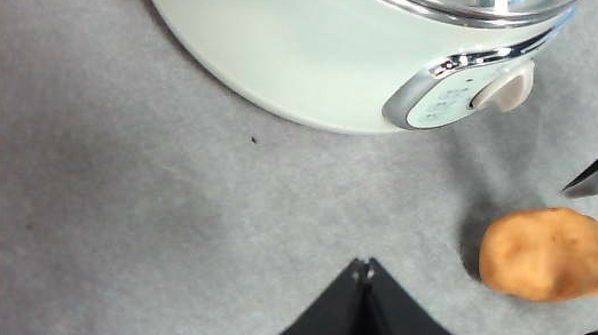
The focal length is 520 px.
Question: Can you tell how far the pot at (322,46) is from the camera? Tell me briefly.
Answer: About 23.2 cm from the camera.

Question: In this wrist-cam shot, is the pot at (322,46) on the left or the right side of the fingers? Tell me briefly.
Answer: Going by the photo, left.

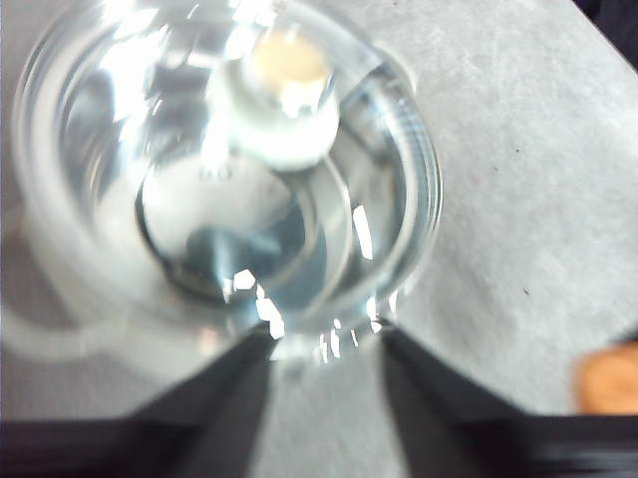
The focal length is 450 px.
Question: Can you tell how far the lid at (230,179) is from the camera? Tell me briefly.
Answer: About 34.6 cm from the camera.

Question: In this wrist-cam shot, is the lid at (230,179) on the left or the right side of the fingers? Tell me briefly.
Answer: Going by the photo, left.

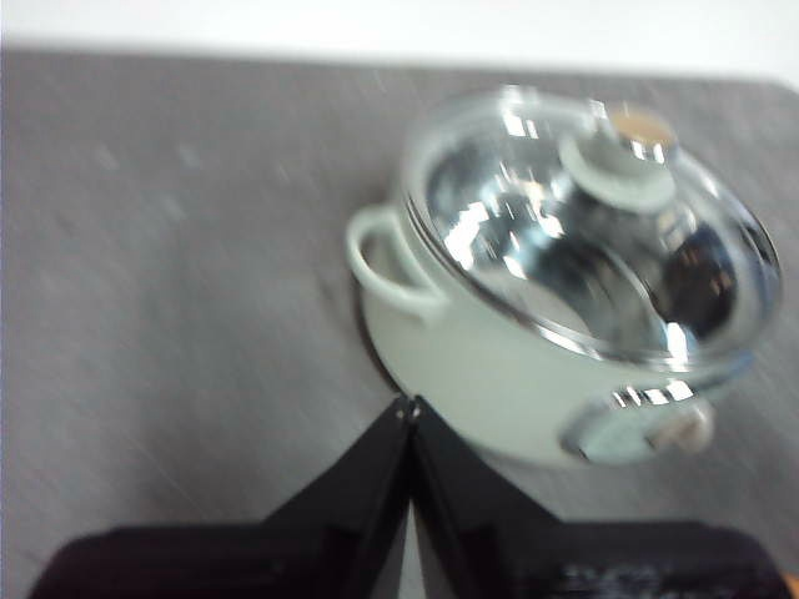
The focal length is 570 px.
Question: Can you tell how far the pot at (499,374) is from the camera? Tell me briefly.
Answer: About 30.2 cm from the camera.

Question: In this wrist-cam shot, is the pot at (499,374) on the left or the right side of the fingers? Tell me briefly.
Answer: Going by the photo, right.

